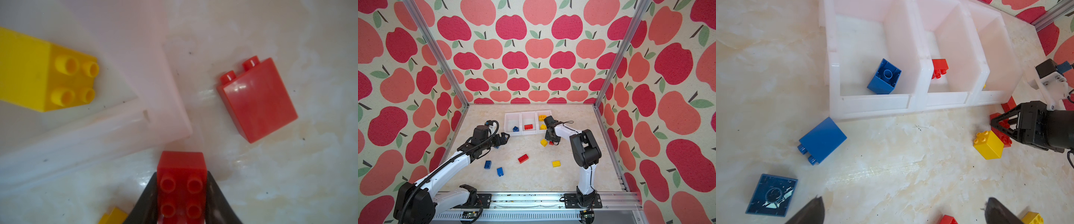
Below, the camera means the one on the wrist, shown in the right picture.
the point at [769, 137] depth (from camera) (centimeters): 20.5
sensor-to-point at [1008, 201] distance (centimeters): 32.8
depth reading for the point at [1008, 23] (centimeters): 54.1
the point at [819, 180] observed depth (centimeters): 21.4
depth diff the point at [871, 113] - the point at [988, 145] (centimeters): -7.5
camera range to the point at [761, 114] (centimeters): 20.8
